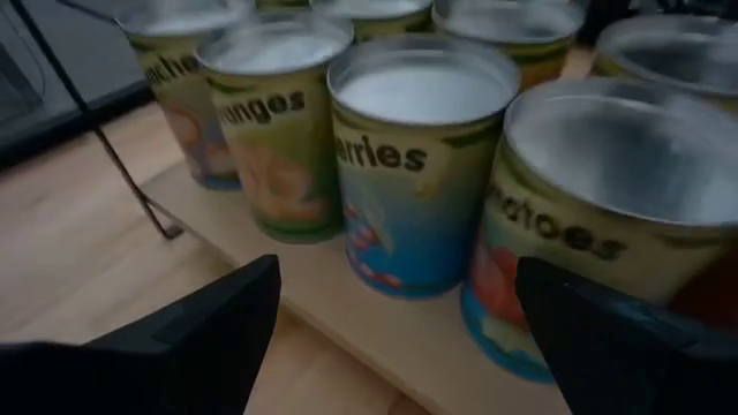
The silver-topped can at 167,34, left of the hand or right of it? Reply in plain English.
From the hand's current position, the silver-topped can at 167,34 is to the left.
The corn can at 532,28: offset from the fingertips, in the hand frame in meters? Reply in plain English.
The TCP reaches the corn can at 532,28 after a tool-frame translation of 0.066 meters right, 0.077 meters up and 0.098 meters forward.
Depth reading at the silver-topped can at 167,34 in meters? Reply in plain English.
The range from the camera to the silver-topped can at 167,34 is 0.167 meters.
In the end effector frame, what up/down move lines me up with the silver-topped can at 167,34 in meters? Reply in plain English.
From the hand camera's perspective, the silver-topped can at 167,34 is offset from the gripper centerline by 0.073 meters up.
